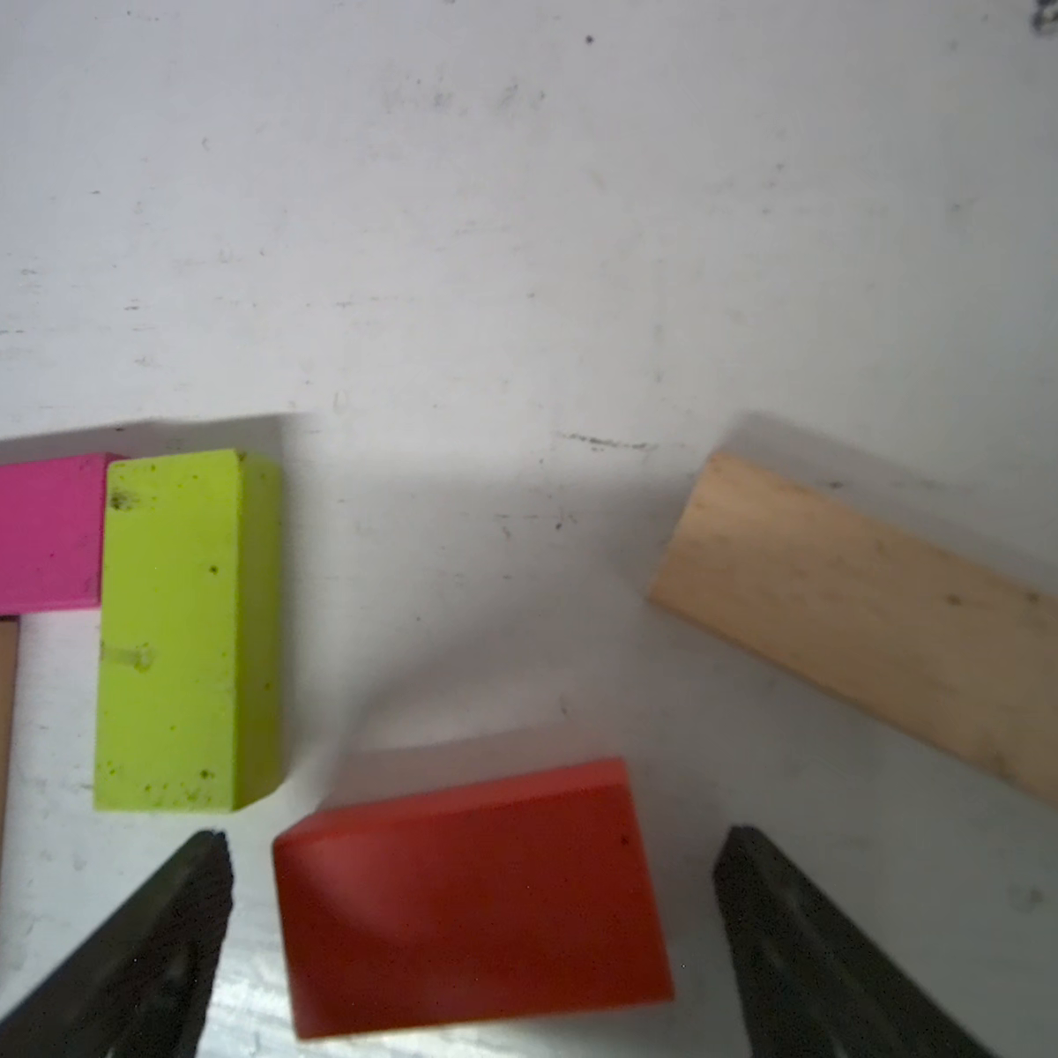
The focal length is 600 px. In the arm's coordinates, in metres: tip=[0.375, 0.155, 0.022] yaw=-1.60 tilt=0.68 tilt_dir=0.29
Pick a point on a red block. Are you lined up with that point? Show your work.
Red block: at (471, 901)
Spot straight below the gripper: (478, 862)
Offset right in the image ≈ -0.001 m
Offset up in the image ≈ -0.005 m
Image right, in the arm's axes = (cos(yaw), sin(yaw)) = (cos(-1.60), sin(-1.60)) = (-0.029, -1.000)
Image up, in the arm's axes = (-sin(yaw), cos(yaw)) = (1.000, -0.029)
Move = offset right × image right + offset up × image up = -0.001 × (-0.029, -1.000) + (-0.005) × (1.000, -0.029) = (-0.005, 0.001) m
Target = tip + move = (0.375, 0.155) + (-0.005, 0.001) = (0.370, 0.156) m
Length of the move = √((-0.005)² + 0.001²) = 0.005 m
Lined up (within 0.02 m)? 0.005 < 0.02, so yes
